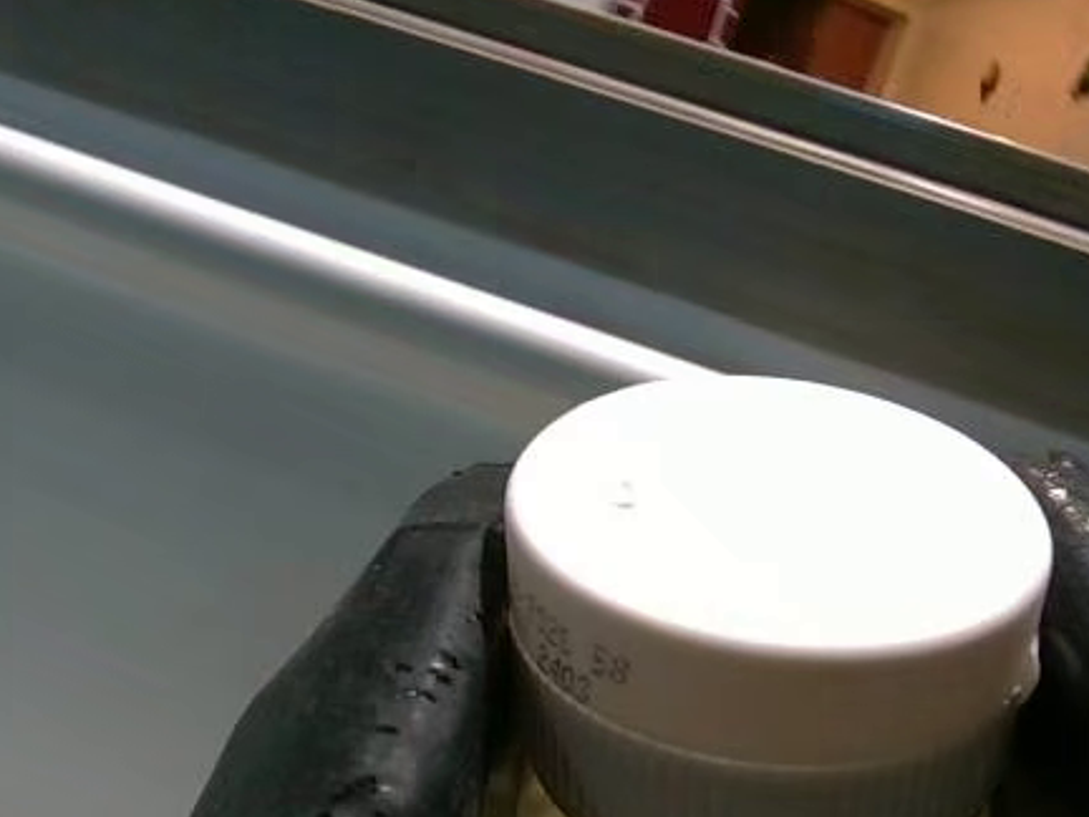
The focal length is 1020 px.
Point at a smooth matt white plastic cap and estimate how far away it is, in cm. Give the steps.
Location: (777, 581)
Endpoints: (515, 626), (1034, 626)
Apparent span = 1034 − 515 = 519 px
Actual span ≈ 3.4 cm
Distance from the camera = focal length × actual span / apparent span = 1020 × 3.4 / 519 = 6.7 cm
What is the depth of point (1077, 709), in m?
0.067
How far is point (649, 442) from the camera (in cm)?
7.8
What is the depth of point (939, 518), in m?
0.071
